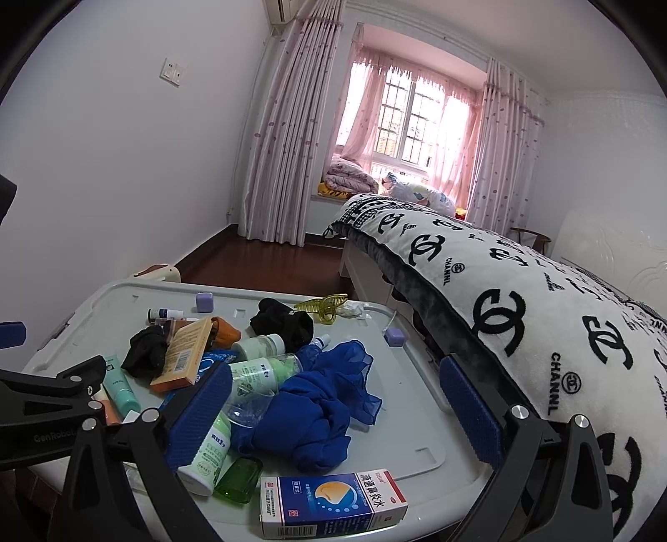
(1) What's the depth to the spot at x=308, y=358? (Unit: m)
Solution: approximately 0.34 m
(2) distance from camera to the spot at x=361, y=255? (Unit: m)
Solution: approximately 1.31 m
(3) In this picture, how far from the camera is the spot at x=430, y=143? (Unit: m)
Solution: approximately 2.65 m
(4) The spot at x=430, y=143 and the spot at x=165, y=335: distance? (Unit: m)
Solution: approximately 3.31 m
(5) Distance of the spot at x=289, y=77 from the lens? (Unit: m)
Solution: approximately 1.59 m
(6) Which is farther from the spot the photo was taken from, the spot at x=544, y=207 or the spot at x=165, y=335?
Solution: the spot at x=544, y=207
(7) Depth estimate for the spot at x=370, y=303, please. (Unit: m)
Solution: approximately 0.56 m
